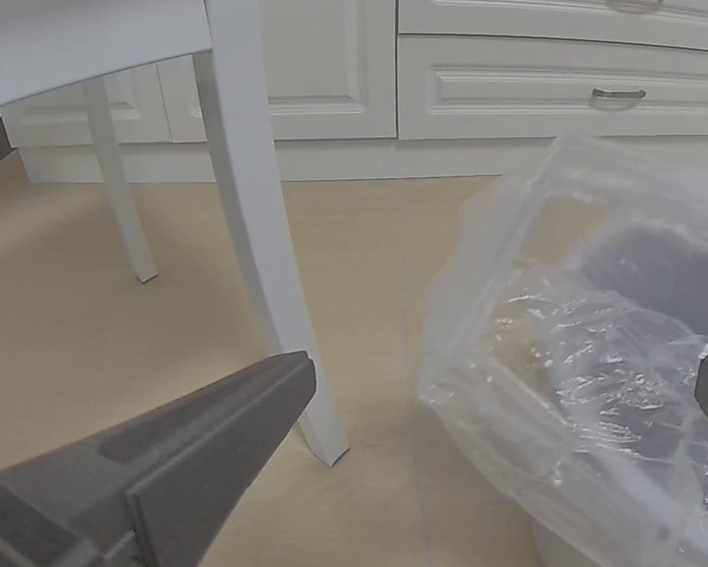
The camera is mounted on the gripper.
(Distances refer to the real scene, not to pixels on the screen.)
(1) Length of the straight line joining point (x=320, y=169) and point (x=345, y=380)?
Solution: 42.6 cm
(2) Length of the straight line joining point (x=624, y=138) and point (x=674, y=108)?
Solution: 11.9 cm
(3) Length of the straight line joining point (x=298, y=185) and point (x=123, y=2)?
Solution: 64.9 cm
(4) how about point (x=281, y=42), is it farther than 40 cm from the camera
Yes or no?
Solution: yes
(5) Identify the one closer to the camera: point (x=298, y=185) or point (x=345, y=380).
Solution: point (x=345, y=380)
